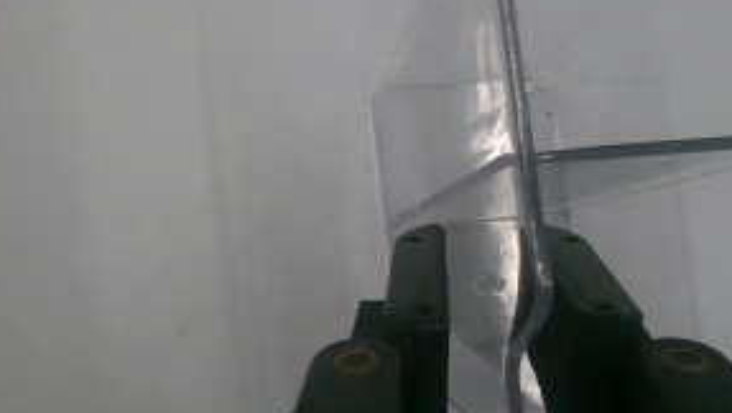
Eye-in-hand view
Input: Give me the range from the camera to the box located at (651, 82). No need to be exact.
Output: 7 inches
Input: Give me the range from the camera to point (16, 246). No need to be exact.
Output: 6 inches
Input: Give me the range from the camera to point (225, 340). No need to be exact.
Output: 6 inches
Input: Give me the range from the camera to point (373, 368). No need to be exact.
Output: 3 inches
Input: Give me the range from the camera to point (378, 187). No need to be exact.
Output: 7 inches
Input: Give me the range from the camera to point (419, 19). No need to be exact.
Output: 7 inches
